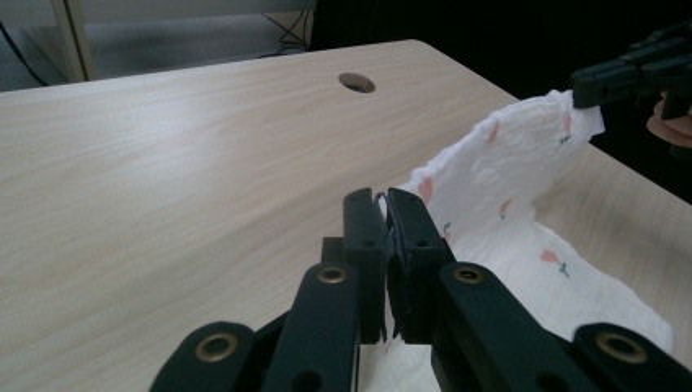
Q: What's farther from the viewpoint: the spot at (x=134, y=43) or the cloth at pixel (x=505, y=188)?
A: The spot at (x=134, y=43).
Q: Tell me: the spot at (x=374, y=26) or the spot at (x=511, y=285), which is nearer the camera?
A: The spot at (x=511, y=285).
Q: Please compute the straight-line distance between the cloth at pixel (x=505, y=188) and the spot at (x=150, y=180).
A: About 10.1 inches.
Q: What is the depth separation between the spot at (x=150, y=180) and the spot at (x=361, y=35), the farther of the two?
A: About 40.3 inches.
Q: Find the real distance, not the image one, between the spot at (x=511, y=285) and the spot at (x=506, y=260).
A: About 0.9 inches.
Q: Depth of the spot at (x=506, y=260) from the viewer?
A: About 11.4 inches.
